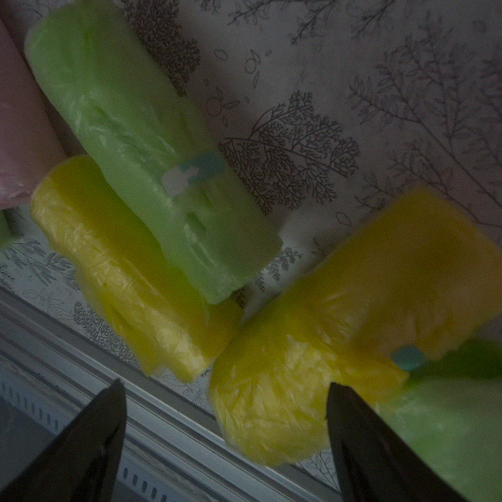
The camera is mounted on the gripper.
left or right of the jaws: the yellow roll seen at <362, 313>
right
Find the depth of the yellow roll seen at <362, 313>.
11.2 cm
